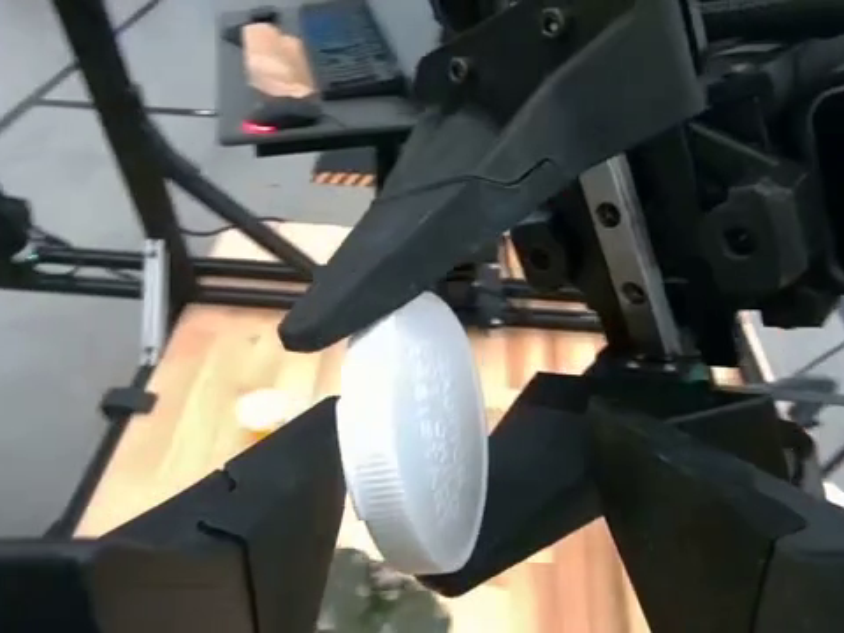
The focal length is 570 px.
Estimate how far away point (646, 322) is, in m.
0.134
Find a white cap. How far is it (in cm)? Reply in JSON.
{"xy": [412, 424], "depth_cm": 8.1}
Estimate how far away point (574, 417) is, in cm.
13.0
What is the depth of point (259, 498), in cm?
6.6
